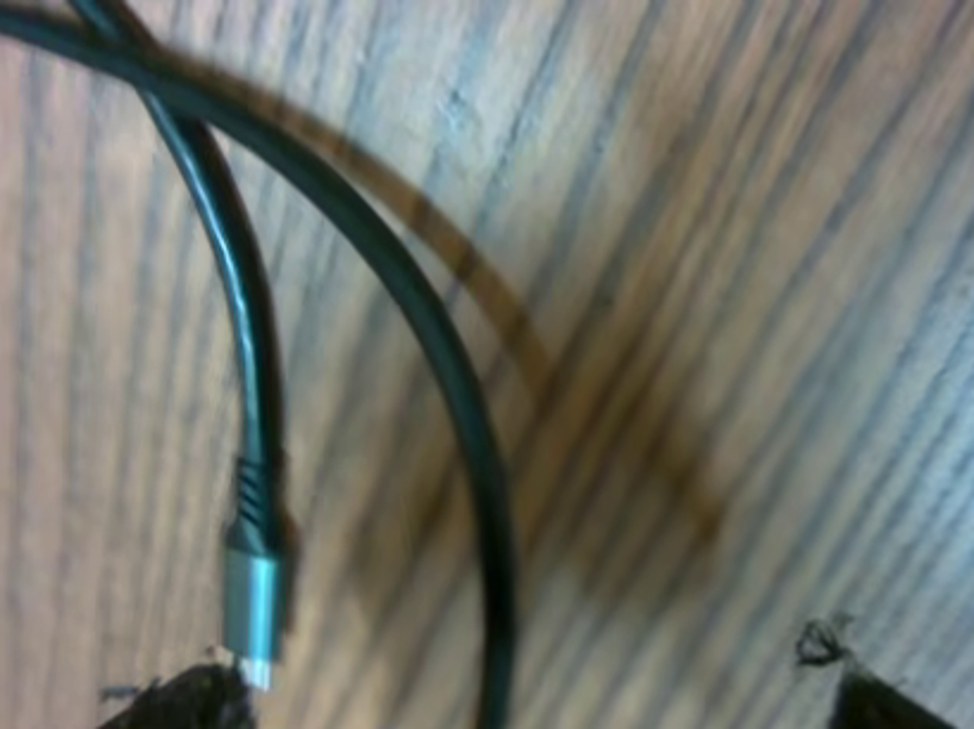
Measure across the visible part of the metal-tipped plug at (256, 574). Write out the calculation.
True size ≈ 1.1 cm
Edge pixels: (225, 573), (289, 577)
Apparent size = √((289 − 225)² + (577 − 573)²) = 64 px
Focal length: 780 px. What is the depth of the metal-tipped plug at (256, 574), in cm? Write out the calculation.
Depth = focal length × true size ÷ apparent size = 780 × 1.1 ÷ 64 = 13.4 cm
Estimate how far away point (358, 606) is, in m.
0.132
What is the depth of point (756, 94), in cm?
9.8
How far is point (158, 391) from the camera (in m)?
0.124
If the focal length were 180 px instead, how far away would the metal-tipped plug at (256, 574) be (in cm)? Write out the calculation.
Depth = focal length × true size ÷ apparent size = 180 × 1.1 ÷ 64 = 3.1 cm
